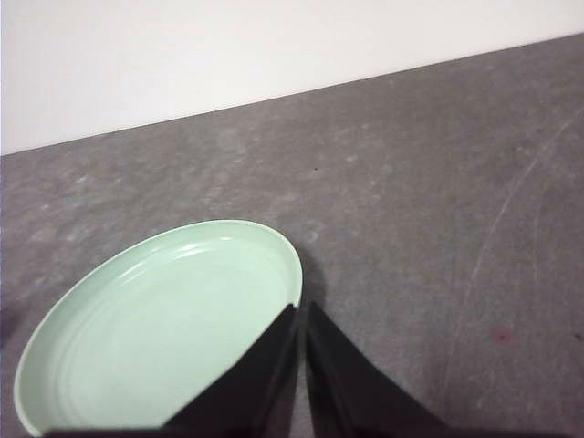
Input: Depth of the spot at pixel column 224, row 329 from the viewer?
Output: 28.7 centimetres
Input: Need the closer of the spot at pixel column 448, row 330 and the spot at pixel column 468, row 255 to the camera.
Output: the spot at pixel column 448, row 330
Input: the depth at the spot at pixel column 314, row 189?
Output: 42.4 centimetres
